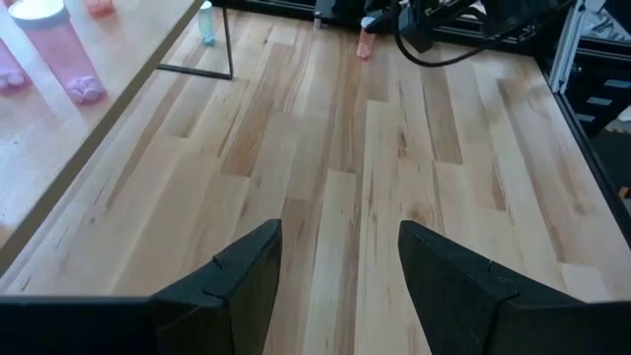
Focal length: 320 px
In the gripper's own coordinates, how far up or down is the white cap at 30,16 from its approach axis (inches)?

Up by 3.2 in.

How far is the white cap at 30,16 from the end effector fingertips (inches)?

8.3 in.

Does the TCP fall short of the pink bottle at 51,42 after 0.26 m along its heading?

No.

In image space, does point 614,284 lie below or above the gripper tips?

Below.

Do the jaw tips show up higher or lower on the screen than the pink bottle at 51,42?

Lower.

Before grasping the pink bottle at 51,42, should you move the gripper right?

No.

